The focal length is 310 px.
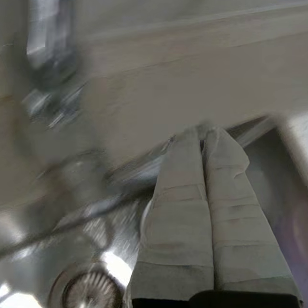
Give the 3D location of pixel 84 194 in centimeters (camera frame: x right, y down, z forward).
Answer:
(-4.2, 2.5, 19.1)

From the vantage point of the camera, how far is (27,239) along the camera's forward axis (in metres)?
0.417

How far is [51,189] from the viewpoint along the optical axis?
0.193m

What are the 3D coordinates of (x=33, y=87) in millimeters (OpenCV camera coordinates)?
(-63, -35, 166)

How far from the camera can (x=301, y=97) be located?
377 mm

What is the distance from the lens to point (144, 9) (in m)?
0.265

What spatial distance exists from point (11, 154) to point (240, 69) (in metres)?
0.261

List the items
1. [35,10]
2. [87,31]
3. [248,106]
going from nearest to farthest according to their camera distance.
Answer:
[35,10] < [87,31] < [248,106]

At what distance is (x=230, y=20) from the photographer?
32.6cm

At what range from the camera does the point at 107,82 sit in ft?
0.998

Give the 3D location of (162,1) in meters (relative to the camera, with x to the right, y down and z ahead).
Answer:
(0.007, -0.130, 0.267)

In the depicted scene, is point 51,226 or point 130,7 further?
point 51,226

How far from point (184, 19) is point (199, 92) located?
0.074m

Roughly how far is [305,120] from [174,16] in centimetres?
20.3

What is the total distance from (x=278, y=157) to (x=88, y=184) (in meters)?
0.276

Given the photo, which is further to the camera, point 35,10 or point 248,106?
point 248,106

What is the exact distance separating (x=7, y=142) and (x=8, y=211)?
0.056m

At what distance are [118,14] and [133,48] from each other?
4.0cm

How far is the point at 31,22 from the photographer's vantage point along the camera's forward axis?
148 mm

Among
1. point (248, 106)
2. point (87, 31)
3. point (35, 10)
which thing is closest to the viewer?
point (35, 10)

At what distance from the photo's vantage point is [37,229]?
0.381 metres

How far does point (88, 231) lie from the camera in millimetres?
460
